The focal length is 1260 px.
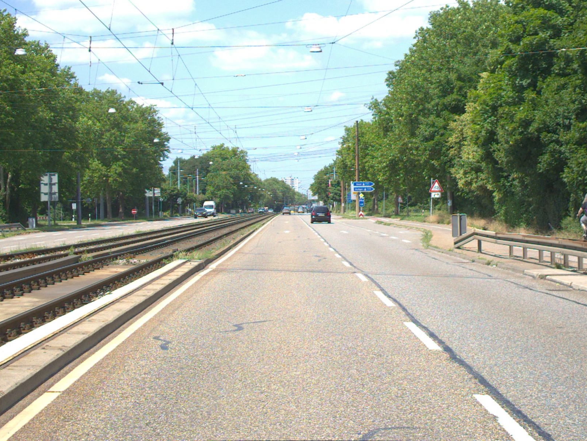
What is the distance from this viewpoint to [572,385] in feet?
33.9

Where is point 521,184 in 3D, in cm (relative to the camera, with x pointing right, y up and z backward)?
(1035, 163, -5700)

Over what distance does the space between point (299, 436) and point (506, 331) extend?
6967 millimetres

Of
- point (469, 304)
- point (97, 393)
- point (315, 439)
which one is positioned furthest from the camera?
point (469, 304)

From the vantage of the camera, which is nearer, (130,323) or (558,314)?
(130,323)

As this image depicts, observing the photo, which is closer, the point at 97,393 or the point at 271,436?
the point at 271,436

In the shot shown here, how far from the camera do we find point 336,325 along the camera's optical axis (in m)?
15.0

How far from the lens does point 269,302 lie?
722 inches

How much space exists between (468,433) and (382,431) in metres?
0.56

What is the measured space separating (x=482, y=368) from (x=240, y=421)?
346 cm

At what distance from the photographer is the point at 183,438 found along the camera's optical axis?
8.02 meters

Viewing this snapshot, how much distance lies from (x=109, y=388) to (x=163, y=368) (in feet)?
3.70

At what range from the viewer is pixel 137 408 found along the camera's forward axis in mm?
9058

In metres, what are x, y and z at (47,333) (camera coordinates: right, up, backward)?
(-2.52, -1.14, -12.89)

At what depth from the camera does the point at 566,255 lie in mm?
28414

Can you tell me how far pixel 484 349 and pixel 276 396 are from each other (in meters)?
3.75

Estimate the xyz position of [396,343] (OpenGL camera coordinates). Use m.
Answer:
(1.07, -1.27, -13.18)

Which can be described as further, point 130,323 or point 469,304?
point 469,304

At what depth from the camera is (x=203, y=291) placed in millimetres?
20140

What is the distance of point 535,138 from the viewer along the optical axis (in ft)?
149

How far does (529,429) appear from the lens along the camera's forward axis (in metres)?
8.27

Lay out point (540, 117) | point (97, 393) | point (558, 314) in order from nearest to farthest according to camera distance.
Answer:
point (97, 393) → point (558, 314) → point (540, 117)

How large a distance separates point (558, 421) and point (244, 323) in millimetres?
6820
